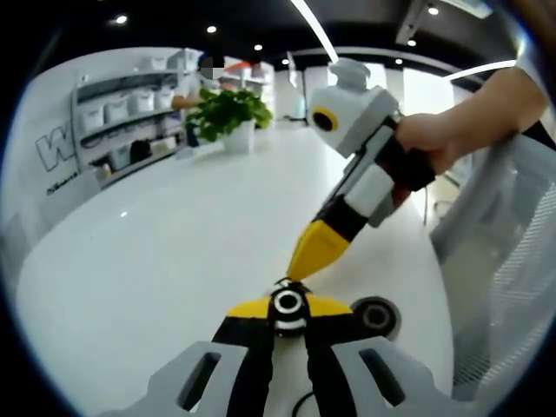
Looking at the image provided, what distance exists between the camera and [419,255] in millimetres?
165

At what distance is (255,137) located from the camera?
3.861ft

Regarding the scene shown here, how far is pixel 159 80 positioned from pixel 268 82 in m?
2.971

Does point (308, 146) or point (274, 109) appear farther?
point (274, 109)

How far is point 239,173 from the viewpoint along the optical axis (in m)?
0.464

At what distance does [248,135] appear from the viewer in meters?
0.711

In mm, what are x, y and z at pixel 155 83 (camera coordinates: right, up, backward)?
(-1769, 1789, -1602)

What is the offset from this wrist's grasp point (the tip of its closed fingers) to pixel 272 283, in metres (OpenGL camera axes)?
(-0.014, -0.005, -0.044)

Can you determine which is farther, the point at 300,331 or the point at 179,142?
the point at 179,142

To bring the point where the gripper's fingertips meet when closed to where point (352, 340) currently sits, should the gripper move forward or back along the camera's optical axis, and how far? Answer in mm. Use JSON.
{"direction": "back", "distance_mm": 57}

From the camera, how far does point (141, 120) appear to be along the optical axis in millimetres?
1594

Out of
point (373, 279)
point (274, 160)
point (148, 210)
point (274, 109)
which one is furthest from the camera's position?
point (274, 109)

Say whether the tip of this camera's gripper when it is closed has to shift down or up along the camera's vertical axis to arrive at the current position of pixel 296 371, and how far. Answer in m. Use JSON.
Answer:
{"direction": "down", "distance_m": 0.045}

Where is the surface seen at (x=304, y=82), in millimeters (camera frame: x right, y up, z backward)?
(233, 1514, -1733)

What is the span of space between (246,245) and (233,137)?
24.41 inches

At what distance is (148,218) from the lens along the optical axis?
0.936 feet

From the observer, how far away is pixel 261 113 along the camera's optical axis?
2.219 feet

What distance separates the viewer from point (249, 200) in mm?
315

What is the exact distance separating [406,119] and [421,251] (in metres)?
0.147

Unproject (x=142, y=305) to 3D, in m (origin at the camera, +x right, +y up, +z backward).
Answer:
(-0.142, -0.092, -0.128)

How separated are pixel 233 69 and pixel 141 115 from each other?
7.864 ft

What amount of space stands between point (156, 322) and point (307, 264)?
145mm

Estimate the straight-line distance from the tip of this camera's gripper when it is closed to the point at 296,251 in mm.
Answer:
34

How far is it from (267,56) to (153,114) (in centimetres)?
376.0

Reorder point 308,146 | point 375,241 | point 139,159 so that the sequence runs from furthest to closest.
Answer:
point 139,159 → point 308,146 → point 375,241

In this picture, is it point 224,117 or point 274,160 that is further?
point 224,117

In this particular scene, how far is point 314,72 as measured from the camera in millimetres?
4065
